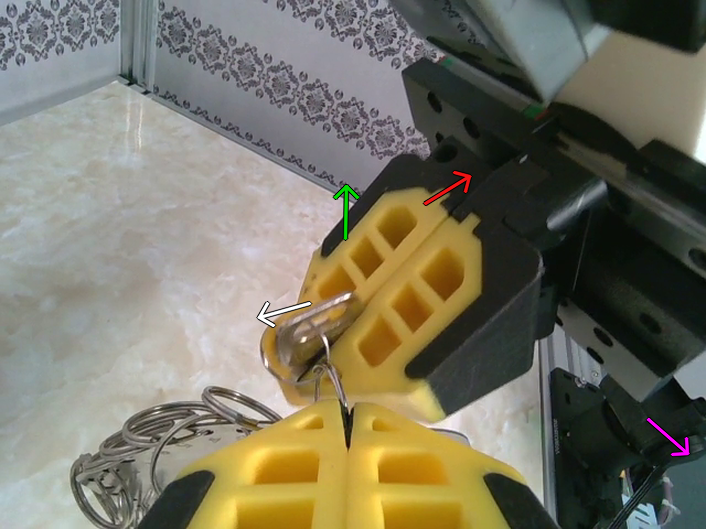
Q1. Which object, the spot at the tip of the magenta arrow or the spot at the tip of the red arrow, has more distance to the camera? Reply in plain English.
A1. The spot at the tip of the magenta arrow, it's more distant.

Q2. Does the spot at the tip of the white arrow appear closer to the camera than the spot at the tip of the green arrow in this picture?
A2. Yep

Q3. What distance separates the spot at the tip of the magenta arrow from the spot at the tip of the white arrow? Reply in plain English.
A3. Straight line: 15.5 inches.

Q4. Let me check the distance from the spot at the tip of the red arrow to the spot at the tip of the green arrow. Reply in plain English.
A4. Looks like 24.9 inches.

